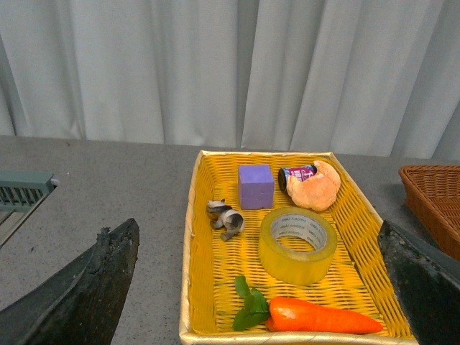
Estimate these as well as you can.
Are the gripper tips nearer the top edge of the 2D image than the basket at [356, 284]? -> Yes.
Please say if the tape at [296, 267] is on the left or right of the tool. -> My answer: right.
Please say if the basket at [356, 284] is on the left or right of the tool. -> My answer: right.
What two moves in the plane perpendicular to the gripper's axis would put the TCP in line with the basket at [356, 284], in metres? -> It's 0.168 metres right and 0.263 metres down in the gripper's frame.
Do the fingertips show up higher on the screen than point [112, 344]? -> Yes.
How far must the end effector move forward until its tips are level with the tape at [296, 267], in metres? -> Close to 0.187 metres.
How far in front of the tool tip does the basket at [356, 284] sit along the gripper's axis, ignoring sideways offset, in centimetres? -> 19.1 centimetres along the approach axis.
